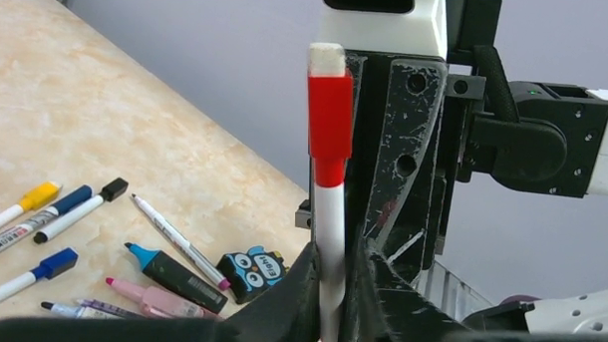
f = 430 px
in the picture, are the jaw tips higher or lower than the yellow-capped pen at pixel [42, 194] lower
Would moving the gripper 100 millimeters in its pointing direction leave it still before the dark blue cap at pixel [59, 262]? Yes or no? no
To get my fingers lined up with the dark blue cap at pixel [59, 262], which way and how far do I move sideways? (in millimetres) 210 millimeters left
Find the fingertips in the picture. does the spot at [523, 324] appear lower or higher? lower
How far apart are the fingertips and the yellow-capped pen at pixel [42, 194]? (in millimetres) 323 millimeters
